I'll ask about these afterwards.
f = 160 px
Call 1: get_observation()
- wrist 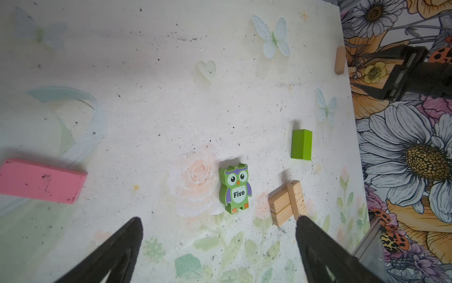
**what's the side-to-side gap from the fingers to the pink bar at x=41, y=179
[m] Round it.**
For the pink bar at x=41, y=179: 0.17 m to the left.

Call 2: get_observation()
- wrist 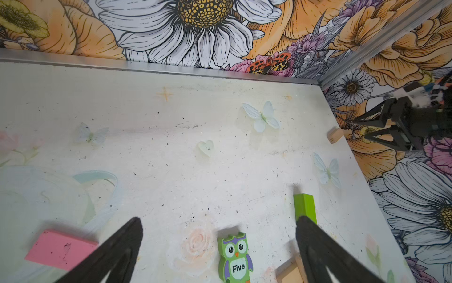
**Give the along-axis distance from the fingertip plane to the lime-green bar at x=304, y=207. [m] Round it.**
0.18 m.

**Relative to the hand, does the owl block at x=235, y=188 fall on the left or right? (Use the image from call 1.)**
For the owl block at x=235, y=188, it's right.

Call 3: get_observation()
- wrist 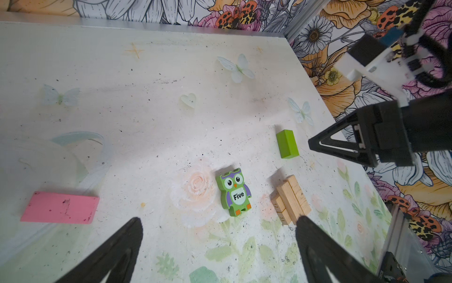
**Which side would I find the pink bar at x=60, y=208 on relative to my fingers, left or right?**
Hmm, left.

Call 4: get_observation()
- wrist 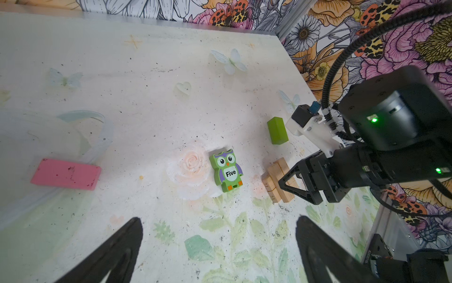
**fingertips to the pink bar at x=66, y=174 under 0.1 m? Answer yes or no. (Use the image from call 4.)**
no

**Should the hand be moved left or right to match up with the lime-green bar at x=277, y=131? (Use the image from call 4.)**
Pretty sure it's right.

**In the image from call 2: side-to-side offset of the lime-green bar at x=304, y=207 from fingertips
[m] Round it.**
Roughly 0.18 m to the right for the lime-green bar at x=304, y=207.

